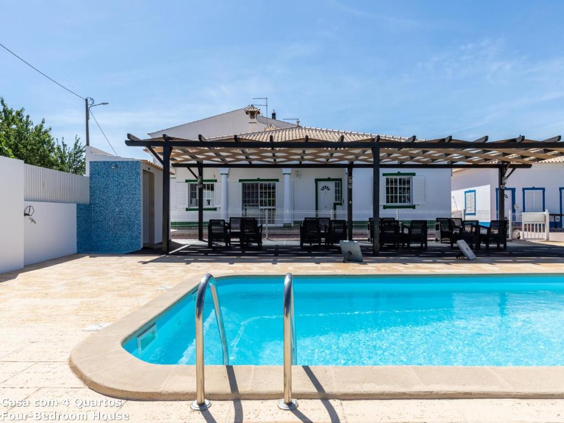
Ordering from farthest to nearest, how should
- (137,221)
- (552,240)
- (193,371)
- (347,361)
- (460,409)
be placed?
(552,240) > (137,221) > (347,361) > (193,371) > (460,409)

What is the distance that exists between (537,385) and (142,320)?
3738mm

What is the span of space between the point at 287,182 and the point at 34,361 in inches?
639

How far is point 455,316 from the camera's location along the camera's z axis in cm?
573

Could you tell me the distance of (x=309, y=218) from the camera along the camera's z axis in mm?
12219

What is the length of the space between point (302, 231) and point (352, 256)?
2.87m

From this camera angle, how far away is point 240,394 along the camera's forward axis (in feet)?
8.27

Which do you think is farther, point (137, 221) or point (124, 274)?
point (137, 221)

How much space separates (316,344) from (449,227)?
935 centimetres

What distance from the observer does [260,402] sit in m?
2.45

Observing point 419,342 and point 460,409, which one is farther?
point 419,342

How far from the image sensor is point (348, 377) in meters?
2.76

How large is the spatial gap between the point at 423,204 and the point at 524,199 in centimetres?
794

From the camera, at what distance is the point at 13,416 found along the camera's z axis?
7.41 feet

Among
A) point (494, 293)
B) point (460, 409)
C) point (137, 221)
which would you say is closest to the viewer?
point (460, 409)

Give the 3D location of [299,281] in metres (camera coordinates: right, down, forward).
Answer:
(0.35, 1.37, 7.27)

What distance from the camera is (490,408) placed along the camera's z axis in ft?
7.73

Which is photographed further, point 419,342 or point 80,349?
point 419,342

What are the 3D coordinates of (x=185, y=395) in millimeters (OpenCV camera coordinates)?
(-658, 1253, 2506)

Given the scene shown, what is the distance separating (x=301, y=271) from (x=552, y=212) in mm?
21546

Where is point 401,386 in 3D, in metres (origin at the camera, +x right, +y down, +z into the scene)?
(0.84, 1.23, 2.59)

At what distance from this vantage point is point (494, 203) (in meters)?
21.4

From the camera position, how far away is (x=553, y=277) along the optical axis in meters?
7.45
